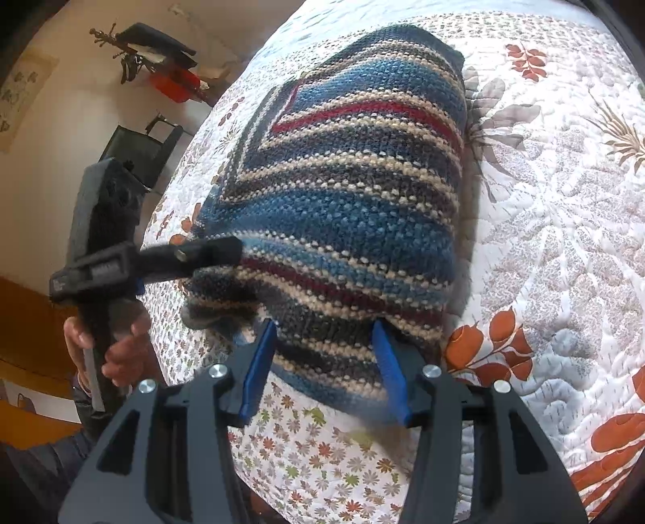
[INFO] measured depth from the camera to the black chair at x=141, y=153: 141.4cm
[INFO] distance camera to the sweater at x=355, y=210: 11.5cm
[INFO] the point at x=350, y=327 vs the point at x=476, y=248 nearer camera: The point at x=350, y=327
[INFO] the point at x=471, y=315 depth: 12.7cm
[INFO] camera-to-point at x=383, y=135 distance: 11.2cm
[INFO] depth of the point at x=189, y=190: 48.4cm
